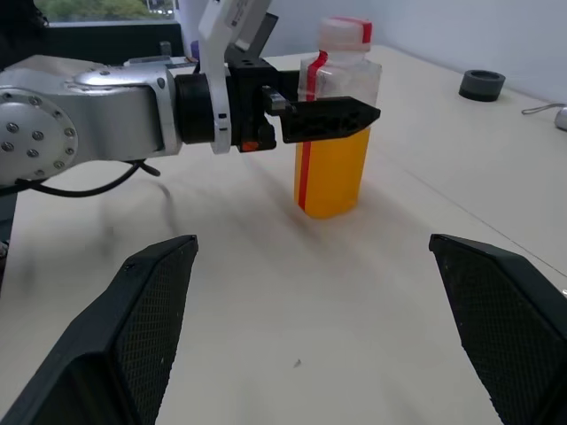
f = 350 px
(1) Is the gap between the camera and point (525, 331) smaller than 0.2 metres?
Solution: Yes.
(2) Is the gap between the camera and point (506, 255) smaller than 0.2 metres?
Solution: Yes.
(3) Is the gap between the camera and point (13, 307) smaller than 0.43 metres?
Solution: Yes.
